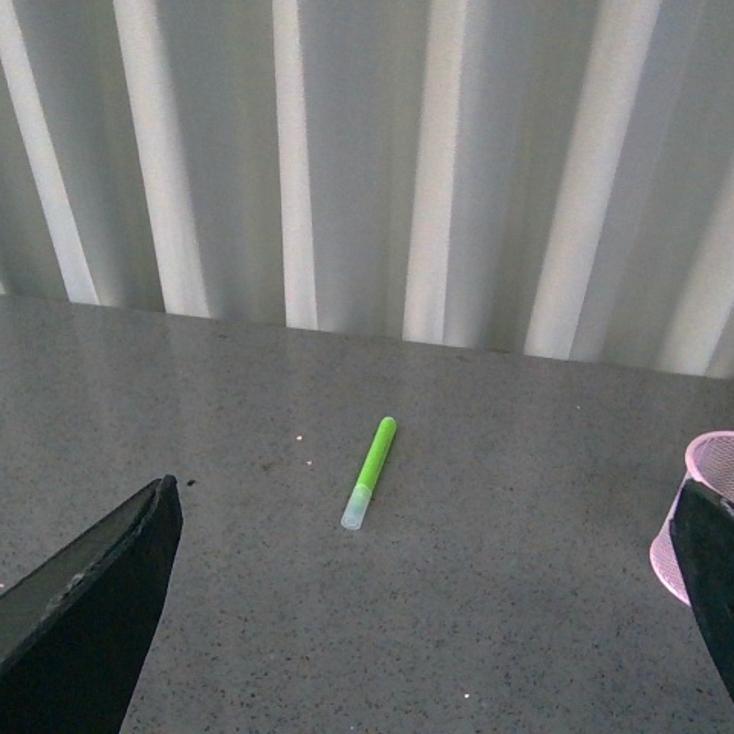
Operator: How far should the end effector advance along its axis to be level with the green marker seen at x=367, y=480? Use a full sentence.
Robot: In the gripper's forward direction, the gap from the tips to the green marker seen at x=367, y=480 measures 310mm.
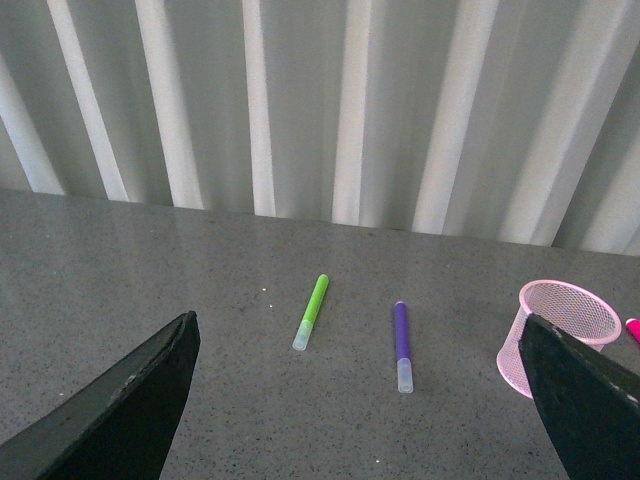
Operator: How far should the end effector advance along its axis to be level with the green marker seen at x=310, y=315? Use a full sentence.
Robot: In the gripper's forward direction, the gap from the tips to the green marker seen at x=310, y=315 measures 306mm.
